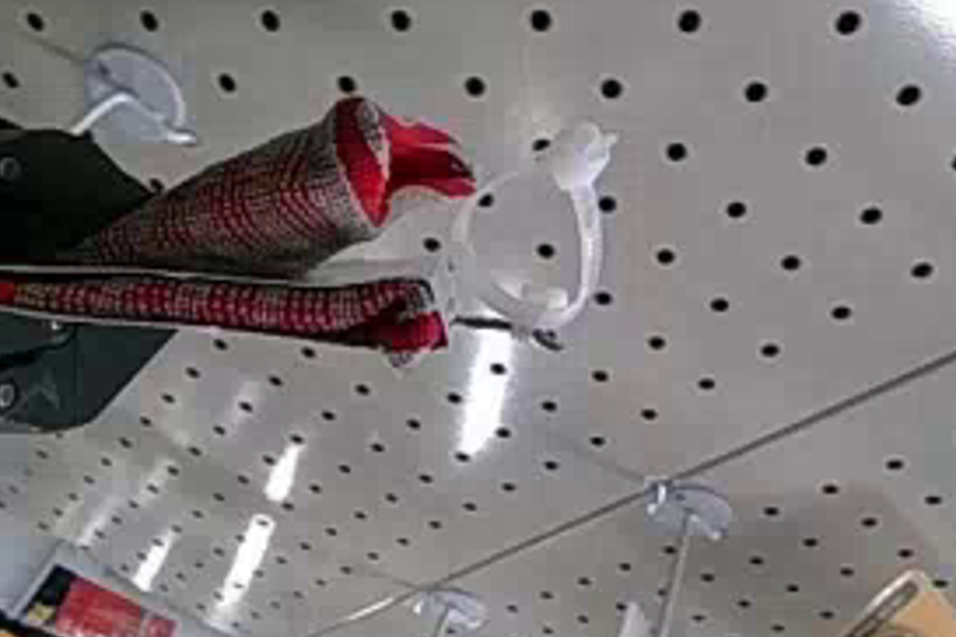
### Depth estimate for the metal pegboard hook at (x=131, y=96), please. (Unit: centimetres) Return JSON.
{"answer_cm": 25.2}

